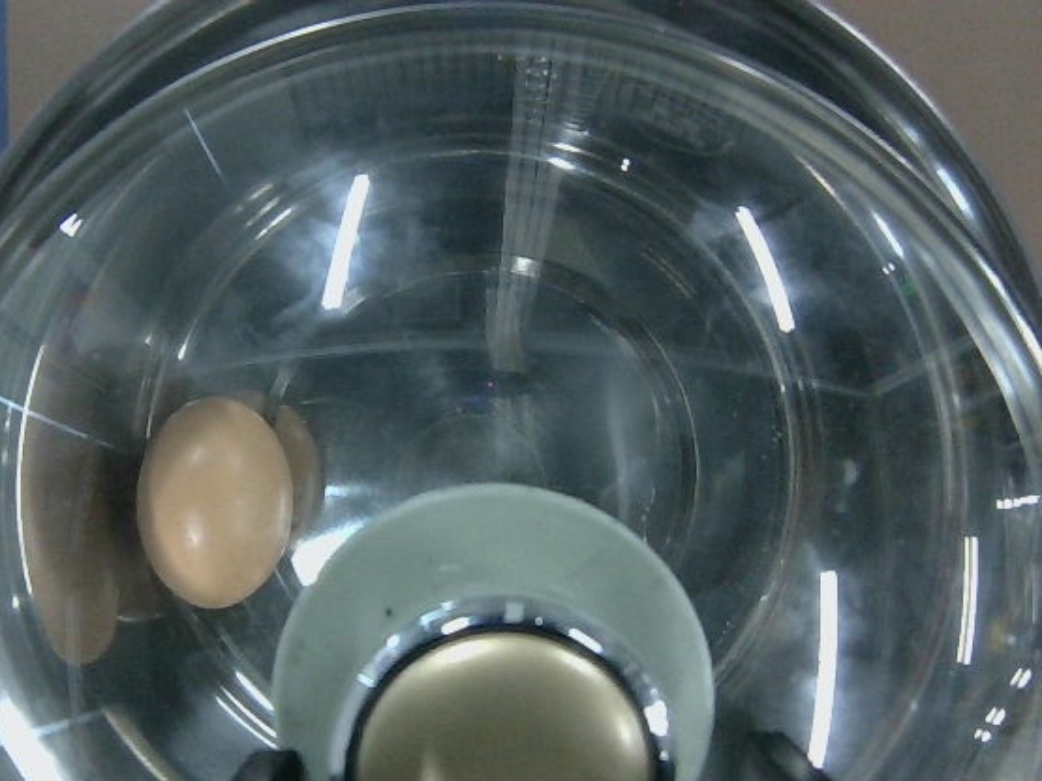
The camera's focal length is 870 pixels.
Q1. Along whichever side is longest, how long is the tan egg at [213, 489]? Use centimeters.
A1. about 6 cm

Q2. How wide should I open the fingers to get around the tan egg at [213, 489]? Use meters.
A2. about 0.04 m

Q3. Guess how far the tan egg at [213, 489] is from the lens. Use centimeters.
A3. about 23 cm

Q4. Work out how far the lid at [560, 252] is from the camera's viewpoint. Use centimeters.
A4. about 25 cm

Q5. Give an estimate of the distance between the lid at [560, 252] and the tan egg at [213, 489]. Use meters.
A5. about 0.12 m

